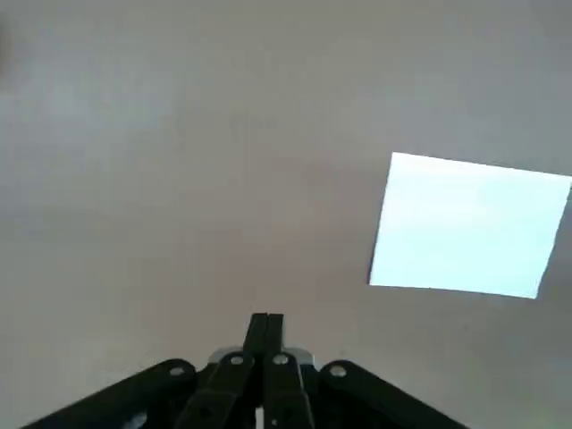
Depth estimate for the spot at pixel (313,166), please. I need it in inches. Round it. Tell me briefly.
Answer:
The estimated depth of the spot at pixel (313,166) from the camera is 20 in.
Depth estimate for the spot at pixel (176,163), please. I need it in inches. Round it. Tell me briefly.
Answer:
The estimated depth of the spot at pixel (176,163) from the camera is 19 in.
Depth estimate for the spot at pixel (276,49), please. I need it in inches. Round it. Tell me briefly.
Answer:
The estimated depth of the spot at pixel (276,49) from the camera is 18 in.
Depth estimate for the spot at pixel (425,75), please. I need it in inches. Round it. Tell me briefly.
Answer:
The estimated depth of the spot at pixel (425,75) from the camera is 19 in.
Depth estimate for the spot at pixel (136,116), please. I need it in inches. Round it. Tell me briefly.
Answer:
The estimated depth of the spot at pixel (136,116) from the camera is 18 in.
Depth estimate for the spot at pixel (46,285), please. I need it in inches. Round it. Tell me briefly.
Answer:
The estimated depth of the spot at pixel (46,285) from the camera is 20 in.
